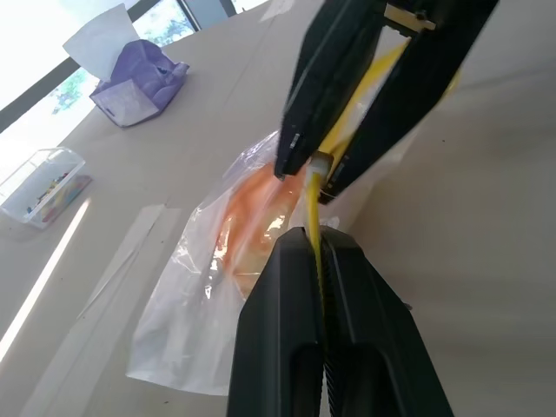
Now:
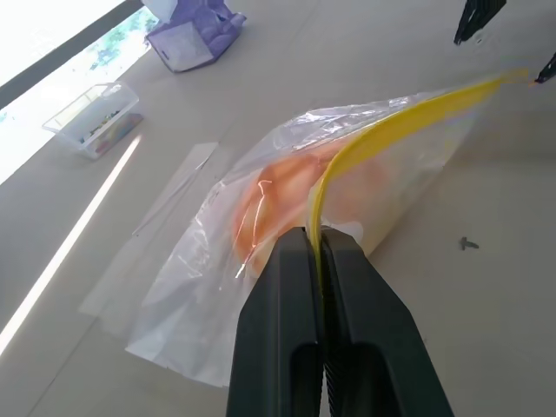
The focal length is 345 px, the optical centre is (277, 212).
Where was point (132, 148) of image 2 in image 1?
[82, 213]
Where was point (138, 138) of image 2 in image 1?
[87, 201]
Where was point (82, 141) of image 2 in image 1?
[28, 210]
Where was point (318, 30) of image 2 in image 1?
[257, 76]
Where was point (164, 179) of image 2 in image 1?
[114, 245]
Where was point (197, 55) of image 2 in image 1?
[142, 109]
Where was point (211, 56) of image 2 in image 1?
[156, 109]
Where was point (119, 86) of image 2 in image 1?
[63, 150]
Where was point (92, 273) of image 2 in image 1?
[40, 360]
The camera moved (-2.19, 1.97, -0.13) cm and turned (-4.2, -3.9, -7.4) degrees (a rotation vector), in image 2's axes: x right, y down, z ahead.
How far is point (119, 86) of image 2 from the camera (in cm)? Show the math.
In image 1: (63, 150)
Lens distortion: small
Corrected for the turn = (63, 150) rotated by (4.2, 3.9, 7.4) degrees = (102, 101)
Parallax in x = 102 − 119 = -17 px
Pixels from centre = 102 − 277 = -175 px
Depth = (focal length × move right − pixels from centre × move ahead) / parallax = (345 × (-2.19) − (-175) × (-0.13)) / (-17) = (-755.55 − 22.75) / (-17) = -778.3 / (-17) = 45.8 cm
